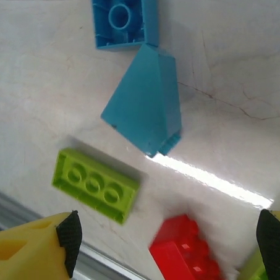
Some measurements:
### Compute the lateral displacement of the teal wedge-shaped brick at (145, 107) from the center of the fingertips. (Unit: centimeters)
1.1 centimeters left

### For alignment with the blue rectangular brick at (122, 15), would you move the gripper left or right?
Left

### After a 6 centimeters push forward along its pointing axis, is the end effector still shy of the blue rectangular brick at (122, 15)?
Yes

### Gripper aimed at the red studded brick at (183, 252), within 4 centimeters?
No

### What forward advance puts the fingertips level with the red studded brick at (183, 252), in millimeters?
About 28 millimeters

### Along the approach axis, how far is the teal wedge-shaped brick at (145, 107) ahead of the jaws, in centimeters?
About 5.1 centimeters

